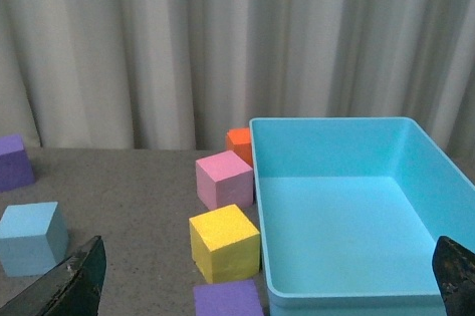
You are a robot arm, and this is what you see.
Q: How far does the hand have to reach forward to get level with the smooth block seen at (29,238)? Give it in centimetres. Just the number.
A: 25.3
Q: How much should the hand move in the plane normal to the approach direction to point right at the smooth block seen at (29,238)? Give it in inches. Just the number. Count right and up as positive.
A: [-8.9, -8.8]
